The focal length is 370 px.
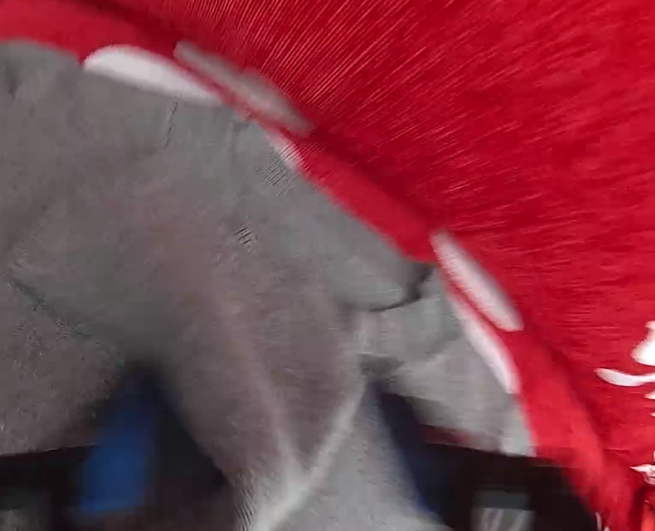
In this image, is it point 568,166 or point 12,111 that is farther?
point 568,166

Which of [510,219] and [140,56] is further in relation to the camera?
[510,219]

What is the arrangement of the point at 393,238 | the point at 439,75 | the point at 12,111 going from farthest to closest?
1. the point at 393,238
2. the point at 439,75
3. the point at 12,111

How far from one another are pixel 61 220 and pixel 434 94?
17.7 centimetres

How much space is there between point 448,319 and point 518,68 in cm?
13.7

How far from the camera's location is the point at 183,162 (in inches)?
5.91

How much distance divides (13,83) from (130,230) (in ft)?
0.34

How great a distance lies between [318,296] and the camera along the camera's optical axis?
163 mm

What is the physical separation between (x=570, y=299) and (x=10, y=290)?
1.038ft

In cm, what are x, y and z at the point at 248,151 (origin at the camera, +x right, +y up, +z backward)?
(-3.7, 5.6, -17.4)

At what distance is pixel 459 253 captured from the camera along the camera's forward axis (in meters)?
0.24

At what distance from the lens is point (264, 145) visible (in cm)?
18.0

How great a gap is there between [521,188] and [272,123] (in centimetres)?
14.3

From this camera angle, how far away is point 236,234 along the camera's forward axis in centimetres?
15.2

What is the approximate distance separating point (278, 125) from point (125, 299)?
0.12 m

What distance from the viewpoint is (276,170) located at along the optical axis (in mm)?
179

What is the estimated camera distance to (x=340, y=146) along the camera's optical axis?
0.22m

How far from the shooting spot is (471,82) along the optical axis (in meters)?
0.15

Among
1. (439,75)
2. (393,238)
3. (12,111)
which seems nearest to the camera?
(12,111)

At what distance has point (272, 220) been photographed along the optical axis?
0.17 metres

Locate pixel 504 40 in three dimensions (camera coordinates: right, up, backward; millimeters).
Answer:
(83, 97, -130)

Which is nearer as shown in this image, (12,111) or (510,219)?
(12,111)

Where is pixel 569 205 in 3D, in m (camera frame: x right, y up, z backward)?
(0.138, 0.033, -0.177)
